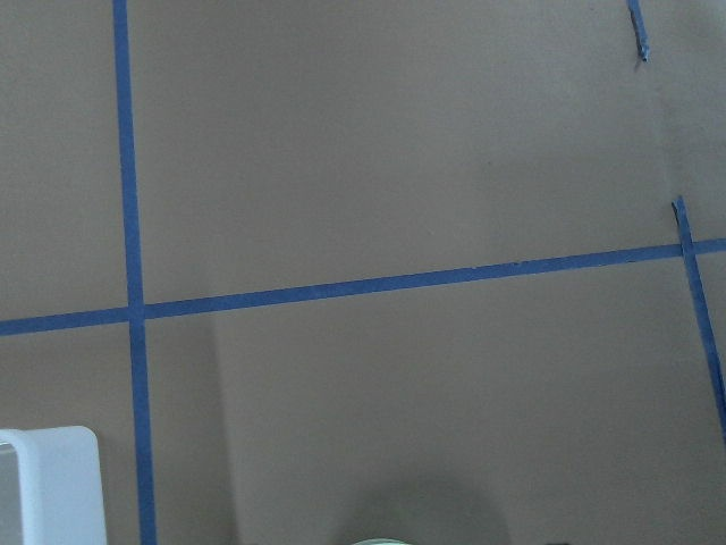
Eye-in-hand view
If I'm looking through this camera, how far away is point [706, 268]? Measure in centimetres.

~39.4 centimeters.

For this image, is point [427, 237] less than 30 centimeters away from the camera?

No.

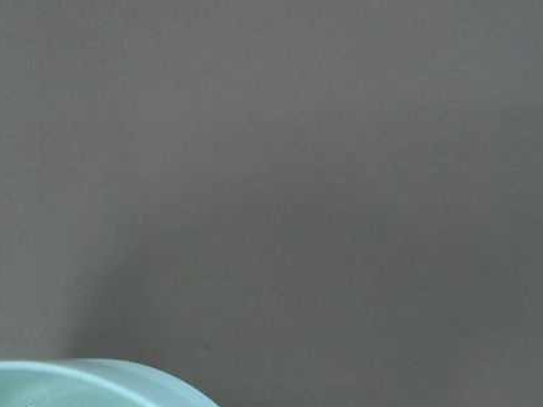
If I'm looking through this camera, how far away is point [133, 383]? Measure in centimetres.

~17.9 centimeters.

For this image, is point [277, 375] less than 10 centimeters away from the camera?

No.

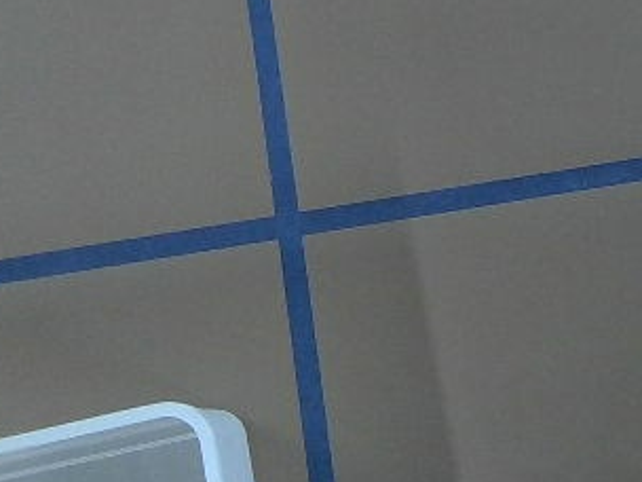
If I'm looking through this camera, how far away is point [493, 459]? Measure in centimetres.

~39.6 centimeters.

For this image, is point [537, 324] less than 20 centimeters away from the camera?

No.

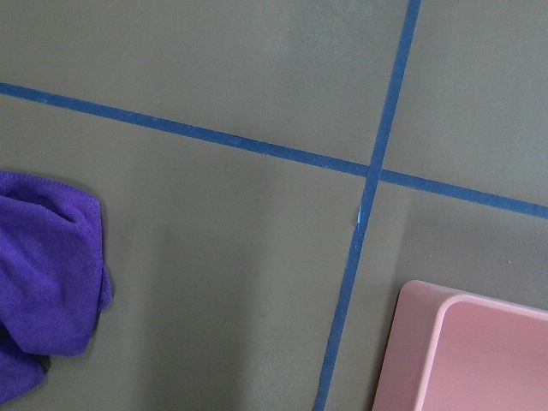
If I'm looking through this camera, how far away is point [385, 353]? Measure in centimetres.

~32.9 centimeters.

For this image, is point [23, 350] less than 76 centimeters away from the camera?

Yes.

